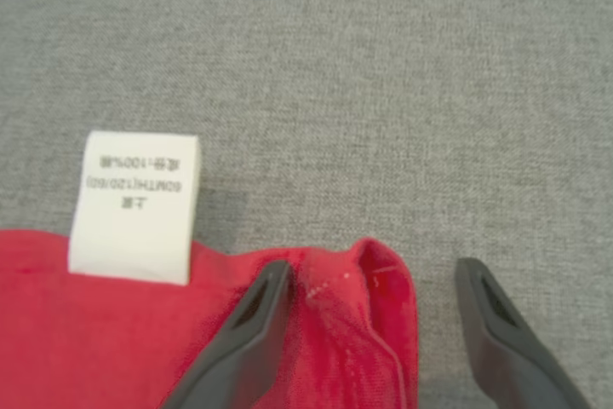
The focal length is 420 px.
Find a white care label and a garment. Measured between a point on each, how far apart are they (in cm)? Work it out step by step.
White care label: pixel (140, 165), depth ≈ 9.0 cm
Garment: pixel (0, 364), depth ≈ 9.7 cm
Gap in the image plane ≈ 5.9 cm
Depth gap = 9.7 - 9.0 = 0.7 cm
Distance = √(gap in the image plane² + depth gap²) = √(5.9² + 0.7²) = 5.9 cm
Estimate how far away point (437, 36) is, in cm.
13.4
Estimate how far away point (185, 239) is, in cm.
9.1
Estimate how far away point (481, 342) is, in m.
0.083
